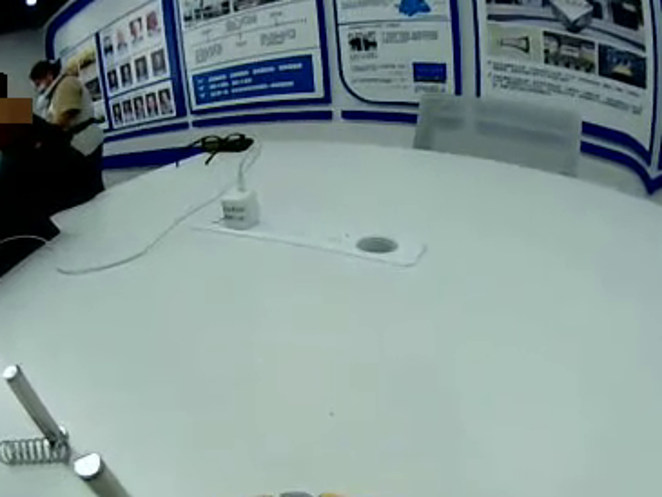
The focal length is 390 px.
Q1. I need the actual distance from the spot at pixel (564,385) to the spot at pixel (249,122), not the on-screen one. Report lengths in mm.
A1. About 2642 mm, straight-line.

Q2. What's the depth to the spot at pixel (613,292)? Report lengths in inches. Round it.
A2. It's roughly 12 in from the lens.

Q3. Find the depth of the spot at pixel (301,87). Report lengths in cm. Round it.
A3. The depth is 225 cm.

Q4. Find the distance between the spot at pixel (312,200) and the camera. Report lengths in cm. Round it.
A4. Maybe 54 cm.

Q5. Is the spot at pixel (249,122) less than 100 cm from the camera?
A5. no

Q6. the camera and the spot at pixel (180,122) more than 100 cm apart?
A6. yes

